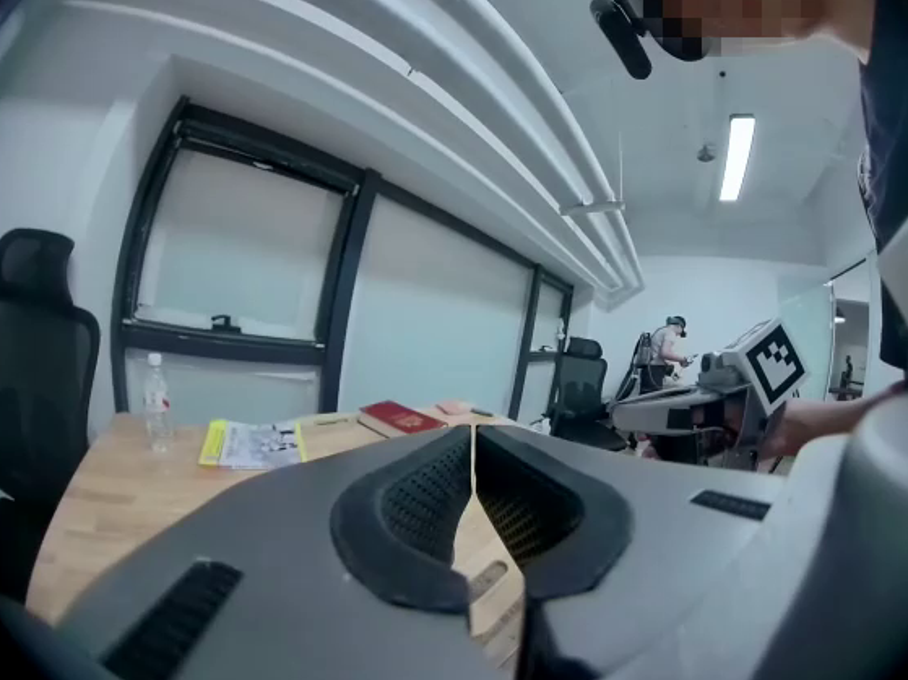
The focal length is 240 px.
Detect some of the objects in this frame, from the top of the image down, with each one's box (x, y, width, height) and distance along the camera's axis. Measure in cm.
- black office chair: [551, 338, 76, 113], 176.4 cm
- red book: [359, 401, 88, 37], 76.6 cm

